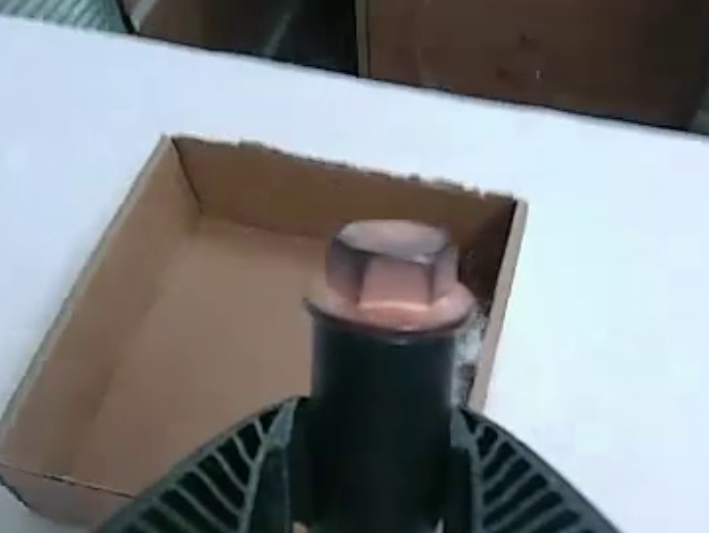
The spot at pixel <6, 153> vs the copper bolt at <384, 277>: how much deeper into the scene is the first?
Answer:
about 318 mm
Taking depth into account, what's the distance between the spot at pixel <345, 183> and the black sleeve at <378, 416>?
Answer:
about 247 mm
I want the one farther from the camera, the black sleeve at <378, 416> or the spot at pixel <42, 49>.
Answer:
the spot at pixel <42, 49>
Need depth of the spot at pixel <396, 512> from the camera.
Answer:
about 125 mm
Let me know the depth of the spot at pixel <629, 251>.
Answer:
about 381 mm
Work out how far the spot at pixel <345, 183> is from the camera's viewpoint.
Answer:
about 360 mm
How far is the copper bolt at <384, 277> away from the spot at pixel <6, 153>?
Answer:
about 364 mm
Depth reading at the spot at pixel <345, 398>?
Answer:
about 120 mm
